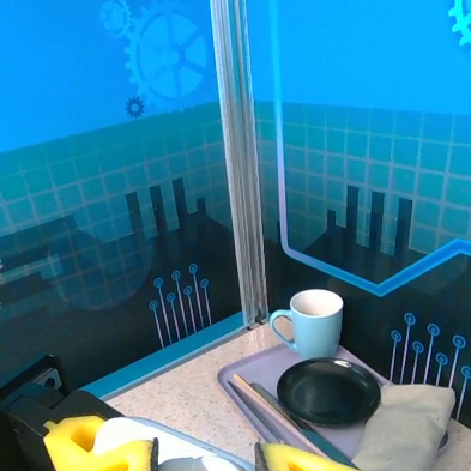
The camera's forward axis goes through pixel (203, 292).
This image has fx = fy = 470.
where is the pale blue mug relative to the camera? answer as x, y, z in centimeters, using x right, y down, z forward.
(18.5, 3.3, 78.1)
